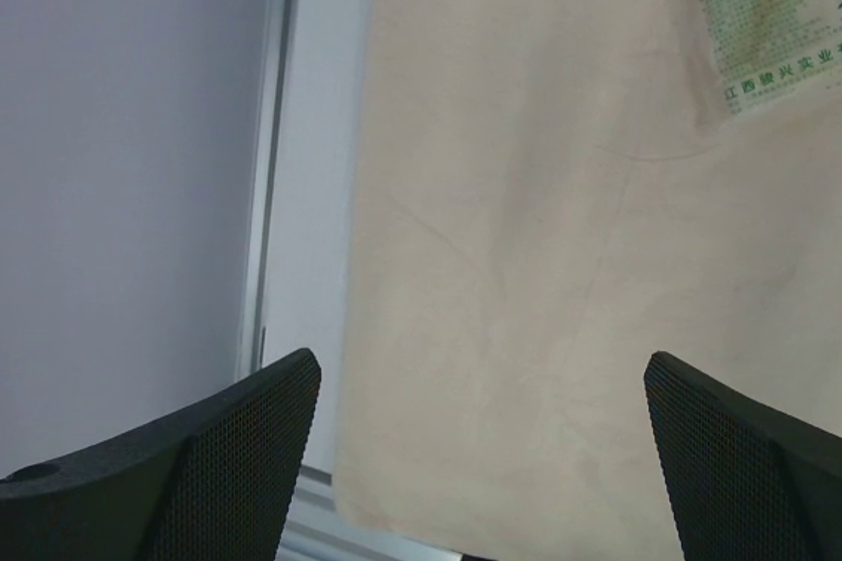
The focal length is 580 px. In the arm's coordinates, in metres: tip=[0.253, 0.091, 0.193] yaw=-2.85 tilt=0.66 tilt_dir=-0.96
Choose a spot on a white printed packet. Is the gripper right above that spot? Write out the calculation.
White printed packet: pixel (789, 9)
Where the gripper would land: (562, 245)
Gap right in the image: about 0.095 m
Gap up in the image: about 0.110 m
Image right, in the arm's axes = (cos(yaw), sin(yaw)) = (cos(-2.85), sin(-2.85)) = (-0.958, -0.287)
Image up, in the arm's axes = (-sin(yaw), cos(yaw)) = (0.287, -0.958)
Move = gap right * image right + gap up * image up = 0.095 * (-0.958, -0.287) + 0.110 * (0.287, -0.958) = (-0.059, -0.133) m
New position = tip + move = (0.253, 0.091) + (-0.059, -0.133) = (0.194, -0.042) m
Distance to move = sqrt((-0.059)^2 + (-0.133)^2) = 0.145 m
Lined up (within 0.02 m)? 0.145 >= 0.02, so no
